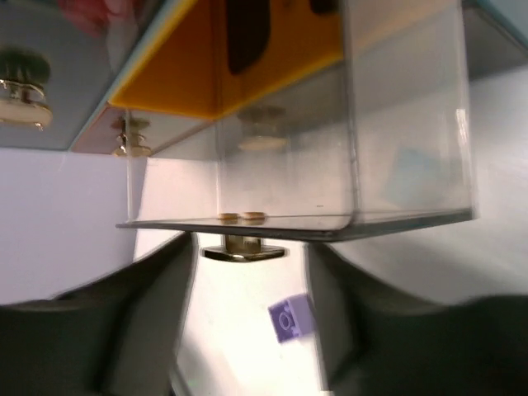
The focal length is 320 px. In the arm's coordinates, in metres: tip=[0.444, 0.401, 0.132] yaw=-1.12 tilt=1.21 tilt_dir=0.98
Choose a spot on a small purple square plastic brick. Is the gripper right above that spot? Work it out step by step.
Small purple square plastic brick: pixel (292, 318)
Going straight down, the gripper lands at: (386, 233)
Gap right in the picture ~ -0.072 m
Gap up in the picture ~ -0.069 m
Picture right, in the arm's axes = (cos(yaw), sin(yaw)) = (cos(-1.12), sin(-1.12)) = (0.436, -0.900)
Picture up, in the arm's axes = (-sin(yaw), cos(yaw)) = (0.900, 0.436)
Move = gap right * picture right + gap up * picture up = -0.072 * (0.436, -0.900) + (-0.069) * (0.900, 0.436) = (-0.093, 0.035) m
New position = tip + move = (0.444, 0.401) + (-0.093, 0.035) = (0.351, 0.436) m
Distance to move = sqrt((-0.093)**2 + 0.035**2) = 0.099 m
Lined up (within 0.02 m)? 0.099 >= 0.02, so no
